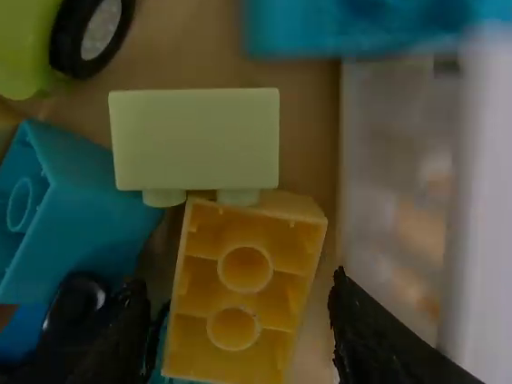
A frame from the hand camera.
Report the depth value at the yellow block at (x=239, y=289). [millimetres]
about 82 millimetres
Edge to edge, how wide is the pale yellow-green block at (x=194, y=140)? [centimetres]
about 2 centimetres
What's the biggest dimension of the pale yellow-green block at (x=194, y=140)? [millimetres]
about 32 millimetres
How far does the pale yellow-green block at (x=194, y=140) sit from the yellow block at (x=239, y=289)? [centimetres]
about 4 centimetres
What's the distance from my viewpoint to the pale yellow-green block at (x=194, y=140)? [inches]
about 3 inches
